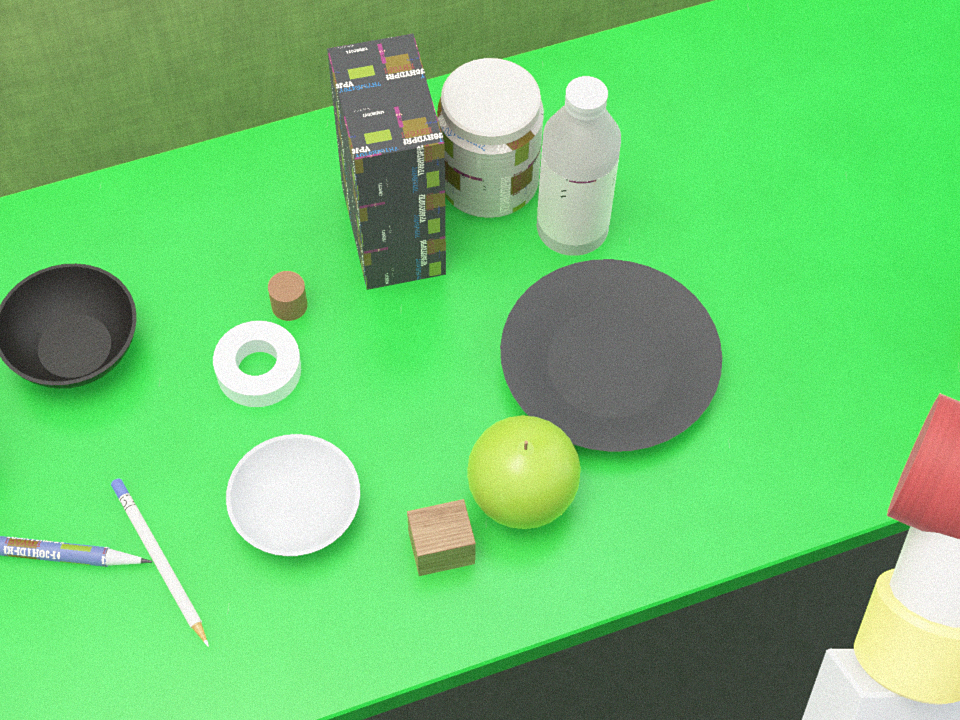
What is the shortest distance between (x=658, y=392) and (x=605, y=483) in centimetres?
8.6

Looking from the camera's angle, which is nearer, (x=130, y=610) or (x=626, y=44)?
(x=130, y=610)

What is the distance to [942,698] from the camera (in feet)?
2.729

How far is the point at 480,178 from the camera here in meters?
1.258

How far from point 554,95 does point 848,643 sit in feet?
2.890

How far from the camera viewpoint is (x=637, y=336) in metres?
1.252

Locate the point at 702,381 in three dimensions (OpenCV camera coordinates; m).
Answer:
(0.168, 0.016, 1.219)

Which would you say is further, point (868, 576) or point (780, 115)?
point (868, 576)

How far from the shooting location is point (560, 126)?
3.884 feet

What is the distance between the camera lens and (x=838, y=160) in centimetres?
134.3

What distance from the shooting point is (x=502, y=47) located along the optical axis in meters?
1.692

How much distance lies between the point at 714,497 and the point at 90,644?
18.09 inches

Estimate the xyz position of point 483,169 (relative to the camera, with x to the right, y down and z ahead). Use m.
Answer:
(0.003, -0.147, 1.248)

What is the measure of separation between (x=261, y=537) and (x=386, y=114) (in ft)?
1.033

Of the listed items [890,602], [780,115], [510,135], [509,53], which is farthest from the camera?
[509,53]

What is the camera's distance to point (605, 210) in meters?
1.256

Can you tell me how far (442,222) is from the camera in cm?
121.8
